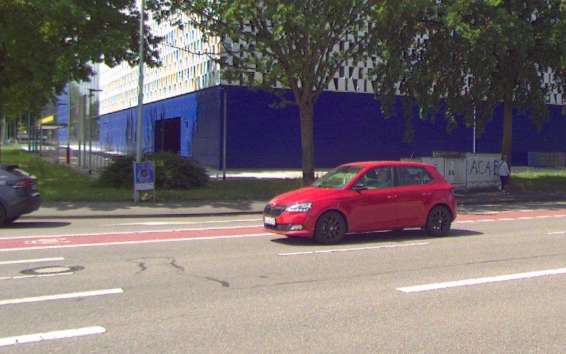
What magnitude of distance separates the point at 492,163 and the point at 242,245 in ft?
64.1

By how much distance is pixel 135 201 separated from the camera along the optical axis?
782 inches

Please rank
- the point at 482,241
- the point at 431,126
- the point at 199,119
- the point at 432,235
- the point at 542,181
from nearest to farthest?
the point at 482,241 → the point at 432,235 → the point at 542,181 → the point at 199,119 → the point at 431,126

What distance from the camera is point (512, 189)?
981 inches

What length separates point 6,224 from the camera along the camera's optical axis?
14.7 meters

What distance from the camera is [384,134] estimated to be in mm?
42477

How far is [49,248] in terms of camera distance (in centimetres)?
1072

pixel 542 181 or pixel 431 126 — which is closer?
pixel 542 181

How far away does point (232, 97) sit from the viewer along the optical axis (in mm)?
37920

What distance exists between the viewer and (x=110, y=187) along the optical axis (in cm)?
2246

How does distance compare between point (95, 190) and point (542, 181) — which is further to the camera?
point (542, 181)

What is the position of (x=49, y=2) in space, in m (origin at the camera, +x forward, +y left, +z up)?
(20.69, 7.27, 5.28)

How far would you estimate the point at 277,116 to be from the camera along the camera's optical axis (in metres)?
39.1

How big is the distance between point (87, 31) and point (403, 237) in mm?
15625

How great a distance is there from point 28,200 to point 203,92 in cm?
2500

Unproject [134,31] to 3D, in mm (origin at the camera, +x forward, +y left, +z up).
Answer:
(25073, 5657, 5377)

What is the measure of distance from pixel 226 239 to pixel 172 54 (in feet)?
121

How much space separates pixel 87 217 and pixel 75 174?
12.6 m

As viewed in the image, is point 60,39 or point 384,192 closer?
point 384,192

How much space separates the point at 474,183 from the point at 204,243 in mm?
18753

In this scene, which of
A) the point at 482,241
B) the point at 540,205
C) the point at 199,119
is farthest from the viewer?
the point at 199,119

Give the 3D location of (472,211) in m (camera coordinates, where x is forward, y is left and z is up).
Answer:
(16.52, -5.00, -0.89)

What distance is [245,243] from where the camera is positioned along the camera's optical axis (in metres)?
10.8
